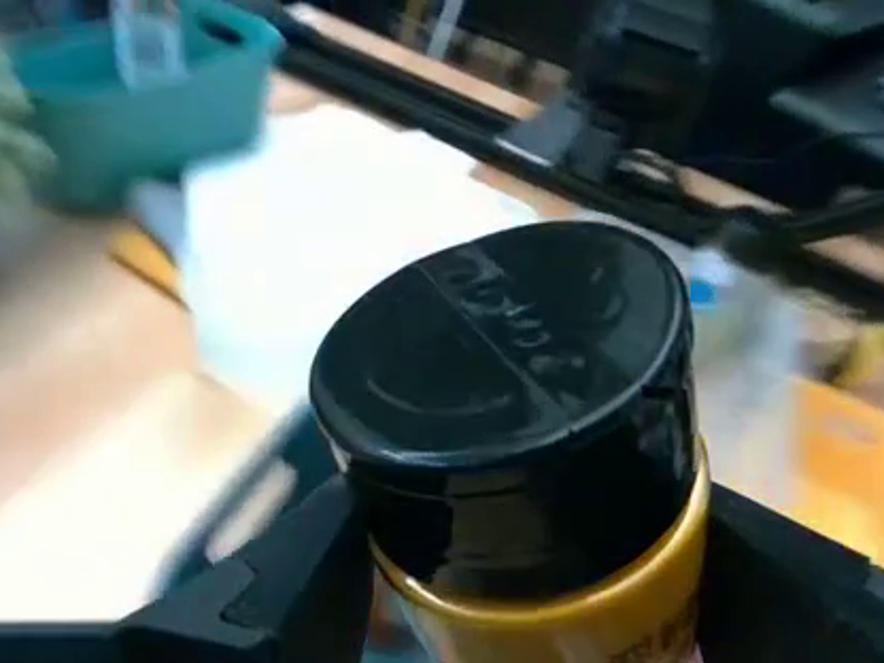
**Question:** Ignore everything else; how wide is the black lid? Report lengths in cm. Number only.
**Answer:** 3.8

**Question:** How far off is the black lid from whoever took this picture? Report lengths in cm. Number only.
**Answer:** 7.1

